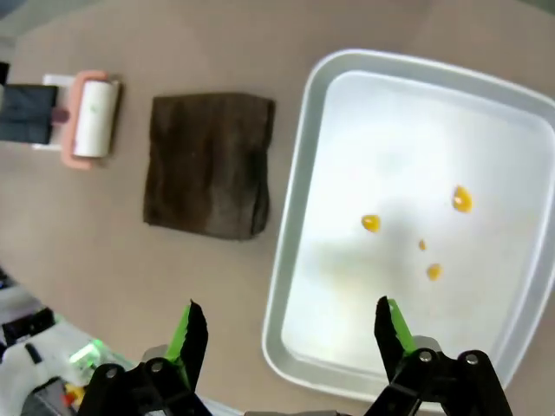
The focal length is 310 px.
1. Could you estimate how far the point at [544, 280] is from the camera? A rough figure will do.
25 centimetres
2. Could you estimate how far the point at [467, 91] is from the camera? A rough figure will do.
26 centimetres
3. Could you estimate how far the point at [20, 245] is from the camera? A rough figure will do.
54 centimetres
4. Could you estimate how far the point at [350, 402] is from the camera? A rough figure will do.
34 centimetres
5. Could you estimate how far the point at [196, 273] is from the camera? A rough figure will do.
38 centimetres
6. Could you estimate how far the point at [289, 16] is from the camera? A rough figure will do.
32 centimetres
